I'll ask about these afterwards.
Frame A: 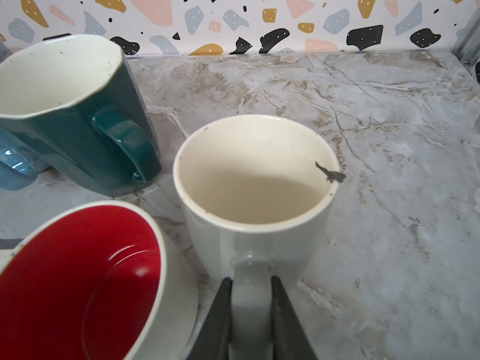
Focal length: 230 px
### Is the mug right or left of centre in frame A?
Left

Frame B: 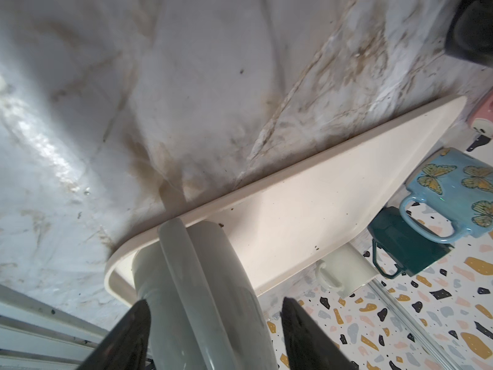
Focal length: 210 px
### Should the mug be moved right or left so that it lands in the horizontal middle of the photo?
Left

